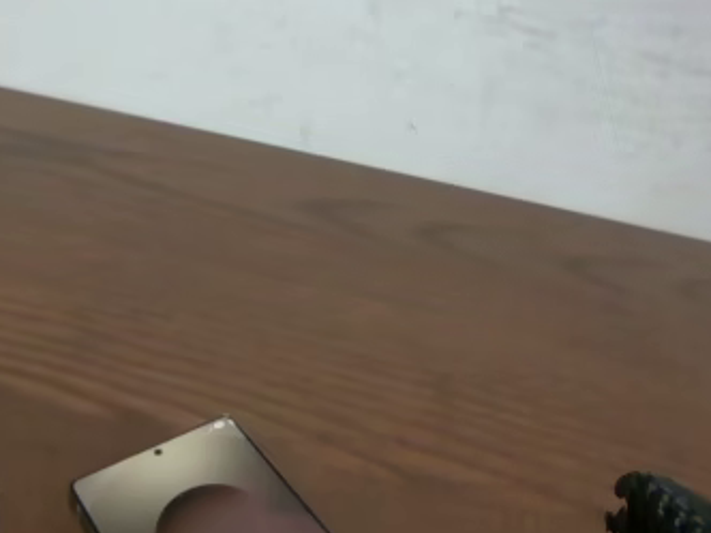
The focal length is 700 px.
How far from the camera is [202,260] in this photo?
0.441 meters

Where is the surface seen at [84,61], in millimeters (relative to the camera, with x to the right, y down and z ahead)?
(-234, -177, 587)

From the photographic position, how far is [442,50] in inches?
22.42

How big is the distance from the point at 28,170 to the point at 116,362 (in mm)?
220

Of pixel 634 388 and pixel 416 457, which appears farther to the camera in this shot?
pixel 634 388

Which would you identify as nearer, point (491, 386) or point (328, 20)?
point (491, 386)

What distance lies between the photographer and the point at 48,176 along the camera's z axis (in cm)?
48.7

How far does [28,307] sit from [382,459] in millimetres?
204

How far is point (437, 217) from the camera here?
0.567 m

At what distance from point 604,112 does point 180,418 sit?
44.3 centimetres

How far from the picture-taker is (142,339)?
0.364 m

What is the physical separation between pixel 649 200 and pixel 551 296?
0.198 m

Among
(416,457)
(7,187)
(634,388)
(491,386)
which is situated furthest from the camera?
(7,187)

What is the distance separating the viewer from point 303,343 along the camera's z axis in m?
0.391

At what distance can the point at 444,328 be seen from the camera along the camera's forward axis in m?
0.434

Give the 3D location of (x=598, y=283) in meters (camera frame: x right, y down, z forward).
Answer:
(0.181, 0.013, 0.529)

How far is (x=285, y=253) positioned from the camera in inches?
18.43

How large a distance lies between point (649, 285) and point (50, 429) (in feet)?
1.440

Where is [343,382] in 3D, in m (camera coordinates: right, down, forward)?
(-0.007, 0.062, 0.372)

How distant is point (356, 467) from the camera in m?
0.322

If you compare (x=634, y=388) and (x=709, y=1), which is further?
(x=709, y=1)

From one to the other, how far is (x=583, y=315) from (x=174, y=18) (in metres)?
0.396

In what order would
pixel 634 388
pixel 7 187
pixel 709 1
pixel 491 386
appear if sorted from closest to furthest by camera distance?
pixel 491 386
pixel 634 388
pixel 7 187
pixel 709 1
